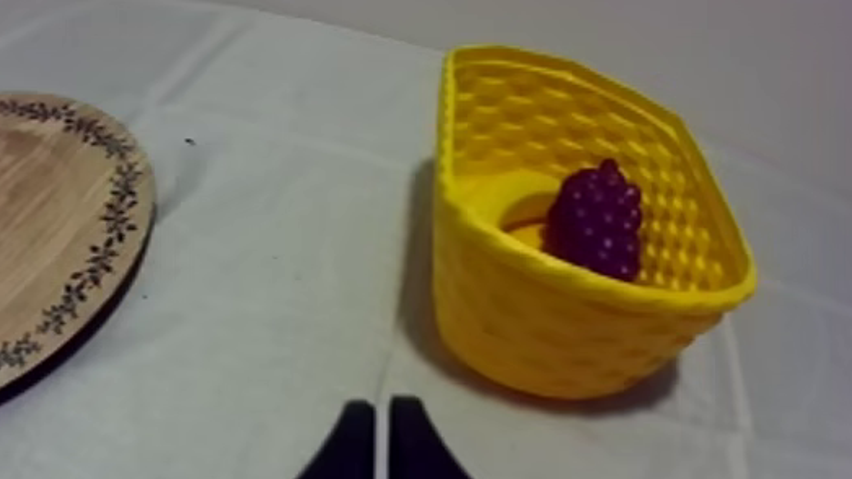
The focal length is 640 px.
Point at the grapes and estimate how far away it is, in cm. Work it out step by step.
Pixel: (595, 220)
Edge pixels: (549, 208), (641, 223)
Size in pixels = √((641 - 549)² + (223 - 208)²) = 93 px
Real size ≈ 6.0 cm
Distance from the camera = focal length × real size / size in pixels = 640 × 6.0 / 93 = 41.3 cm
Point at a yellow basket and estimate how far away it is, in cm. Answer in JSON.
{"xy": [543, 318], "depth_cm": 28.5}
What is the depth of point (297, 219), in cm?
39.5
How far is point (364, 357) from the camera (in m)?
0.33
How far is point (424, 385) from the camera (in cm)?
32.8
